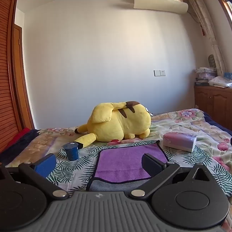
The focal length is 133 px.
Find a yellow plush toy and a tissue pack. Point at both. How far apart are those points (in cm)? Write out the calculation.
Yellow plush toy: pixel (116, 123), depth ~ 75.9 cm
Tissue pack: pixel (179, 140), depth ~ 51.1 cm
Offset across the image ~ 27.1 cm
Depth offset = 75.9 - 51.1 = 24.8 cm
Total distance = sqrt(offset across the image**2 + depth offset**2) = sqrt(27.1**2 + 24.8**2) = 36.7 cm
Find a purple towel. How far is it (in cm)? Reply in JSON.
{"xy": [127, 164], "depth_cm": 49.3}
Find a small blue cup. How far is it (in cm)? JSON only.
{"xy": [71, 151], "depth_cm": 56.1}
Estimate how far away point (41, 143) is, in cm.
77.8
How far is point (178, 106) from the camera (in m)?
1.726
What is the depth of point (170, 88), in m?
1.671
